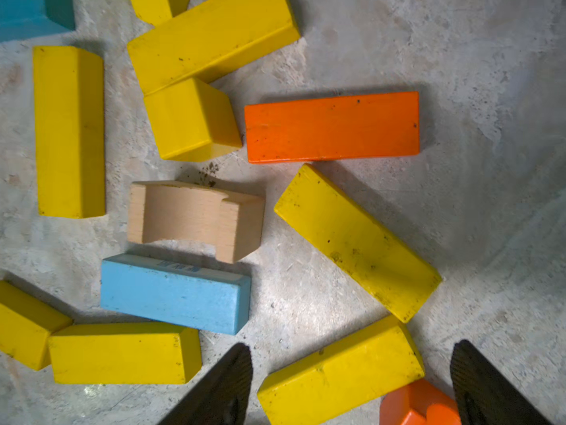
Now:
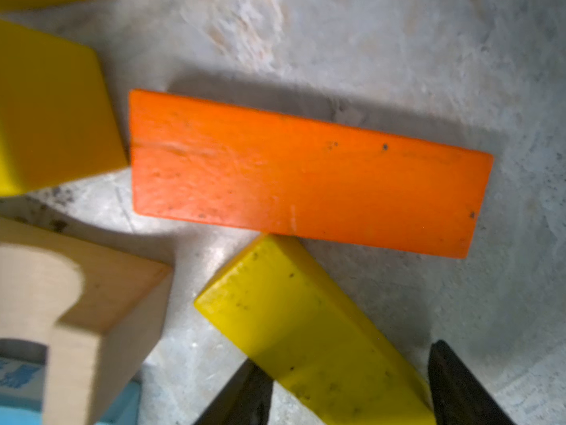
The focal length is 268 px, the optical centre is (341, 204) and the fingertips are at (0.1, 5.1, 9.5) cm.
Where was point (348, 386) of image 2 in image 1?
[363, 249]
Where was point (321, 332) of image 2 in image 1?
[343, 212]
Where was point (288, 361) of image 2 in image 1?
[325, 236]
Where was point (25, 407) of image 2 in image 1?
[199, 277]
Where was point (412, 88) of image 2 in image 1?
[375, 74]
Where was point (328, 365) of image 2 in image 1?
[348, 236]
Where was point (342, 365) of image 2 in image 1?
[356, 235]
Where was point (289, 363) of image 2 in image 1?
[326, 238]
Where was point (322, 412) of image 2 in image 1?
[351, 271]
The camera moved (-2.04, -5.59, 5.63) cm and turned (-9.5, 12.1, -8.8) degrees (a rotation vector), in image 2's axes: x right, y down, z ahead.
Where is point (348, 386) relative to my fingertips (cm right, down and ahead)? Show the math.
Same point in image 1: (363, 249)
Lens distortion: small
With the camera's turn undone = (363, 249) rotated by (9.5, -12.1, 8.8) degrees = (303, 203)
Shift in y = 203 - 386 = -183 px
Pixels from centre = 203 - 204 = -1 px
Depth = (focal length × move down - pixels from centre × move ahead) / shift = (268 × (-5.59) - (-1) × 5.63) / (-183) = (-1498.12 - (-5.63)) / (-183) = -1492.49 / (-183) = 8.2 cm
Right of the camera ≈ 0.2 cm
Down from the camera ≈ 5.2 cm
From the fingertips = (right, down, depth) - fingertips = (0.2, 5.2, 8.2) - (0.1, 5.1, 9.5) = (0.1, 0.1, -1.3) cm
If I closed now, would that point be between the fingertips? yes
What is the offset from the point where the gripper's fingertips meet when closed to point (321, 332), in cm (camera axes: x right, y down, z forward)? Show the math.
Same point in image 1: (343, 212)
Lens distortion: small
With the camera's turn undone = (343, 212) rotated by (9.5, -12.1, 8.8) degrees = (288, 163)
Shift in y = 163 - 332 = -169 px
Pixels from centre = 163 - 204 = -41 px
Depth = (focal length × move down - pixels from centre × move ahead) / shift = (268 × (-5.59) - (-41) × 5.63) / (-169) = (-1498.12 - (-230.83)) / (-169) = -1267.29 / (-169) = 7.5 cm
Right of the camera ≈ -0.6 cm
Down from the camera ≈ 3.4 cm
From the fingertips = (right, down, depth) - fingertips = (-0.6, 3.4, 7.5) - (0.1, 5.1, 9.5) = (-0.7, -1.7, -2.0) cm
If I closed now, would that point be between the fingertips? no
